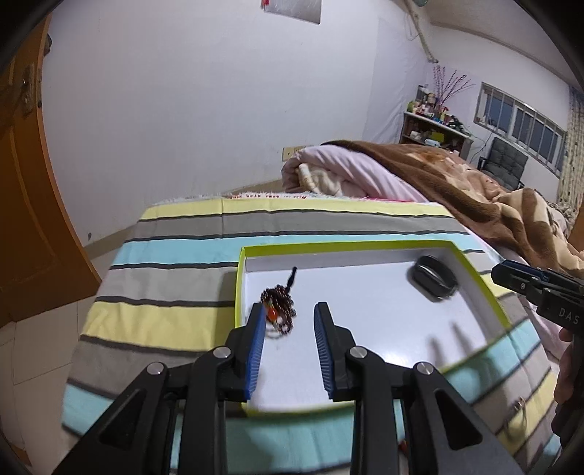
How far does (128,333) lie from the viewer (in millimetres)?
158

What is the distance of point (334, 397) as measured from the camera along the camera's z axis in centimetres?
6.6

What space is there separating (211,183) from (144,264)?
3.459 ft

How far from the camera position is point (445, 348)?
0.547 ft

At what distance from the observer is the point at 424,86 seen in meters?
1.661

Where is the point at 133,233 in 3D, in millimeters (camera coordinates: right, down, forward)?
(-223, -26, 268)

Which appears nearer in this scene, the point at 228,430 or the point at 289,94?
the point at 228,430

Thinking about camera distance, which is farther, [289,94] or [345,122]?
[345,122]

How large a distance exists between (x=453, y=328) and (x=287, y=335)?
0.589 ft

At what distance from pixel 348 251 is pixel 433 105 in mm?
2686

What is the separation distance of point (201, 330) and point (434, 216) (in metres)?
0.424

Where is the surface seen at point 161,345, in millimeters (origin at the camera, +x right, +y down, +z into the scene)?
(-108, 80, 157)

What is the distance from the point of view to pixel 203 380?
62mm

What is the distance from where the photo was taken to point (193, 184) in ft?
3.610

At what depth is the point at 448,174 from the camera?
0.683 m

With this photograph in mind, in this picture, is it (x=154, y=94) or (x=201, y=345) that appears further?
(x=154, y=94)

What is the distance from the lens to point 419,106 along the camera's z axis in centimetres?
172.0
